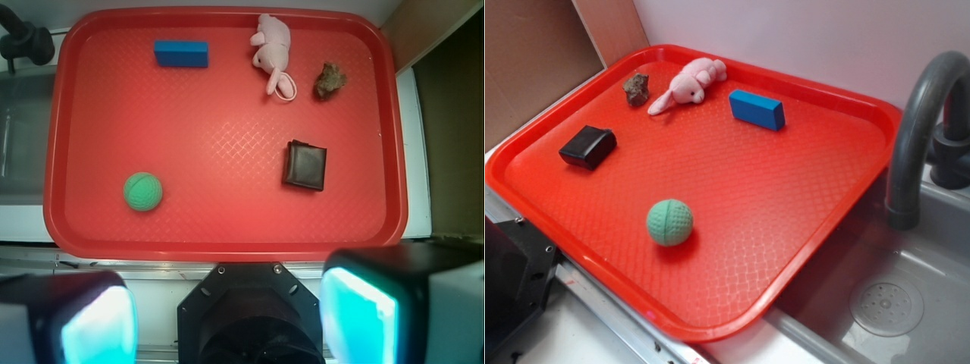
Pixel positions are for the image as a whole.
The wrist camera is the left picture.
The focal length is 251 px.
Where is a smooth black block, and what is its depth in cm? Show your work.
Location: (305, 164)
Edges: (285, 162), (324, 167)
Apparent size = sqrt((324 - 285)^2 + (167 - 162)^2) = 39 px
True size ≈ 4.6 cm
Distance from the camera = focal length * true size / apparent size = 251 * 4.6 / 39 = 29.6 cm
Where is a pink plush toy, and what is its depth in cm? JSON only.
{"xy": [272, 52], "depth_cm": 29.5}
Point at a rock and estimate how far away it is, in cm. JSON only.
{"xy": [331, 81], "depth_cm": 29.8}
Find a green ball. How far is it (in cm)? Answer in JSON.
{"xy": [142, 191], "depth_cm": 26.6}
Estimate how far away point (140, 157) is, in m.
0.298
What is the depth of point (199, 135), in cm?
30.2
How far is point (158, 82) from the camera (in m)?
0.307
